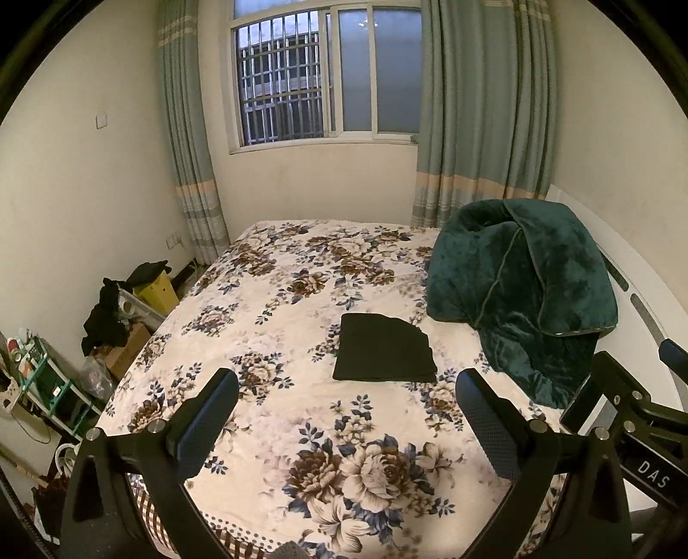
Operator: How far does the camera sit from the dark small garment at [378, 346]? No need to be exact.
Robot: about 814 millimeters
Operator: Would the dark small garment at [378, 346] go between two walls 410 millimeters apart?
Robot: yes
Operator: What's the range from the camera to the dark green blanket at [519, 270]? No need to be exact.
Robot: about 765 millimeters
